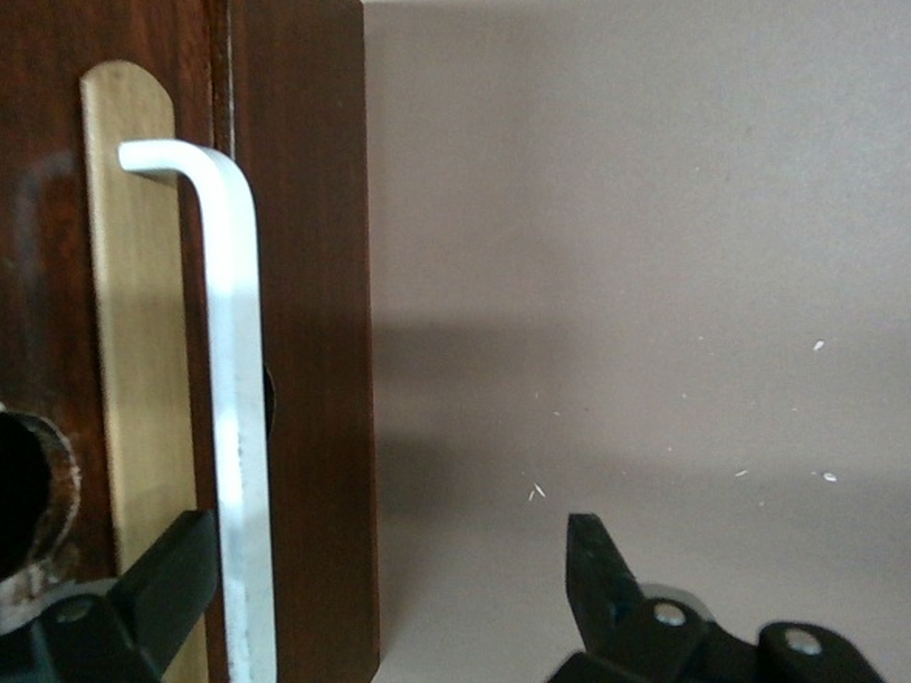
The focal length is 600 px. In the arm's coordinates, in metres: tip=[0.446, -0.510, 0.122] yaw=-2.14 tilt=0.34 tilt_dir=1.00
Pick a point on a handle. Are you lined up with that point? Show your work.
Handle: pixel (234, 406)
Where the gripper would land: (498, 422)
Error right in the picture ≈ -0.031 m
Error up in the picture ≈ 0.042 m
Picture right, in the arm's axes = (cos(yaw), sin(yaw)) = (cos(-2.14), sin(-2.14)) = (-0.539, -0.842)
Picture up, in the arm's axes = (-sin(yaw), cos(yaw)) = (0.842, -0.539)
Move = error right × picture right + error up × picture up = -0.031 × (-0.539, -0.842) + 0.042 × (0.842, -0.539) = (0.052, 0.003) m
Target = tip + move = (0.446, -0.510) + (0.052, 0.003) = (0.498, -0.507) m
Distance to move = √(0.052² + 0.003²) = 0.052 m
Lined up (within 0.02 m)? 0.052 ≥ 0.02, so no
